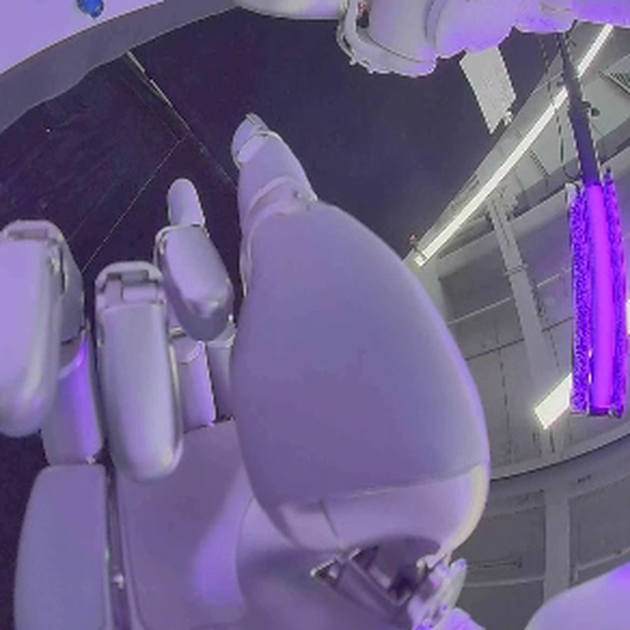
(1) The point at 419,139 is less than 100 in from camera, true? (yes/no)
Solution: Yes.
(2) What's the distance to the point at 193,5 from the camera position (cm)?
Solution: About 35.2 cm.
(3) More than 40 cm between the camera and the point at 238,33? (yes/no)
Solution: Yes.
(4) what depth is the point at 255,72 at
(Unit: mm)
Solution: About 814 mm.
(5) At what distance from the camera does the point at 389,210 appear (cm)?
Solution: About 117.1 cm.
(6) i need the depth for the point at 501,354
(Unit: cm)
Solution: About 264.6 cm.
